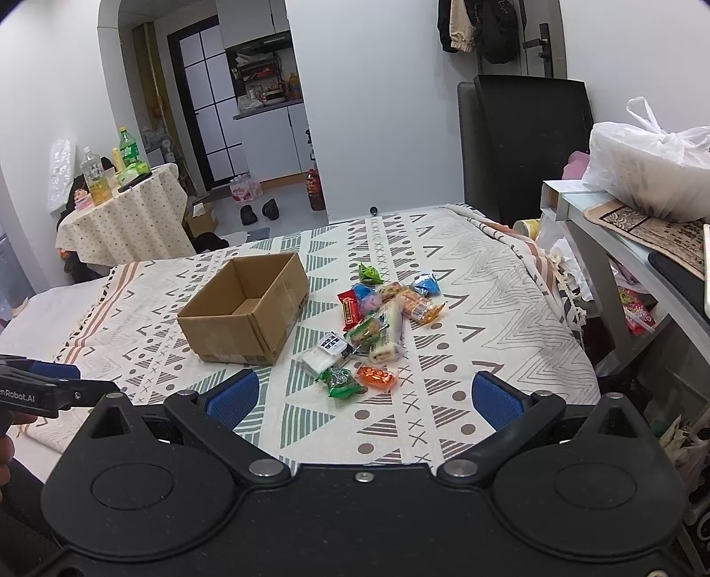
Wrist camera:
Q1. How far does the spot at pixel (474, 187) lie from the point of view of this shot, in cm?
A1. 81.1 cm

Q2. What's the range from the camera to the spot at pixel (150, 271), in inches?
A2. 34.7 in

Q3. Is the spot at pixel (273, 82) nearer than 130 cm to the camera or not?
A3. No

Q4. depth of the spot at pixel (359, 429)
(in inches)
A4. 14.7 in

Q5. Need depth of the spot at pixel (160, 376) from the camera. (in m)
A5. 0.497 m

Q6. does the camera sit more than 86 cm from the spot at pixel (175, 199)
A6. Yes

